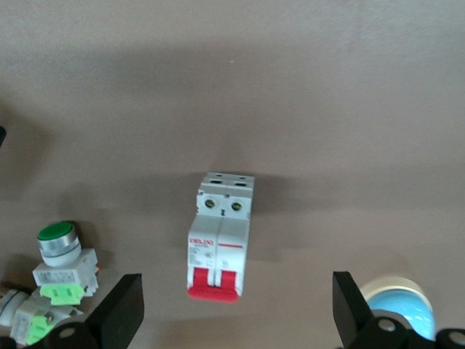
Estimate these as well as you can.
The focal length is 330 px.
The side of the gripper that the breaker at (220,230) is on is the left.
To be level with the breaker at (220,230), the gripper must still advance 5.1 cm.
